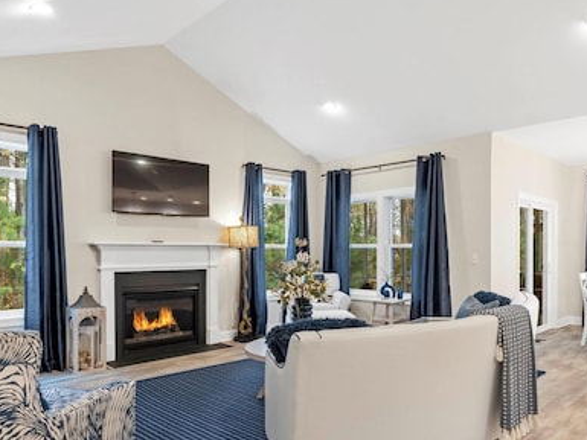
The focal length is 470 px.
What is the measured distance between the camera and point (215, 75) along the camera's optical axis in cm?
595

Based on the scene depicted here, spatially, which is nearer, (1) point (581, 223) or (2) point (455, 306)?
(2) point (455, 306)

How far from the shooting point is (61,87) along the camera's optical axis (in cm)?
515

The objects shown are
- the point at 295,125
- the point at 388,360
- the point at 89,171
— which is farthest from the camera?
the point at 295,125

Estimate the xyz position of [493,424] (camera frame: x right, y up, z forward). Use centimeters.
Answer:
(113, -115, 245)

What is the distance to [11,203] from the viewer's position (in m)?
5.06

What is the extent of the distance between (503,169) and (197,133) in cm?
376

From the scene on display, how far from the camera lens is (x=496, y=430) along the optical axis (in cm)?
248

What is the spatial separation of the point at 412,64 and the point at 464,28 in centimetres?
71

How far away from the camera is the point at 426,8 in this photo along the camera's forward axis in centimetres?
396

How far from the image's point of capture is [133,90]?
5.58m

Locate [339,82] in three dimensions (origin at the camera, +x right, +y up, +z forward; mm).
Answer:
(532, 1510, 5305)

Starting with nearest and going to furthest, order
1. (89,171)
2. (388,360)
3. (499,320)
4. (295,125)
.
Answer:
(388,360)
(499,320)
(89,171)
(295,125)

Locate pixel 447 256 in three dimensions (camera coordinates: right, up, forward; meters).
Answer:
(1.87, -0.45, 5.47)

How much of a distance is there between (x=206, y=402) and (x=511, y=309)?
95.3 inches

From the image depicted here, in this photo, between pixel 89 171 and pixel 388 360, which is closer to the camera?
pixel 388 360

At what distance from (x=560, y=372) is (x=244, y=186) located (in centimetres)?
432

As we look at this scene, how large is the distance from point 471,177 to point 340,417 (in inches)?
163

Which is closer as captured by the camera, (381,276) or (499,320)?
(499,320)

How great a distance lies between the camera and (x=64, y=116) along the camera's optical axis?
516 cm

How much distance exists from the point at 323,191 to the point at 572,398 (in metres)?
4.55

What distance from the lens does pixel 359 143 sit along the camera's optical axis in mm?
6423

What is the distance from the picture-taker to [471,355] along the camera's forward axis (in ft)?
7.40
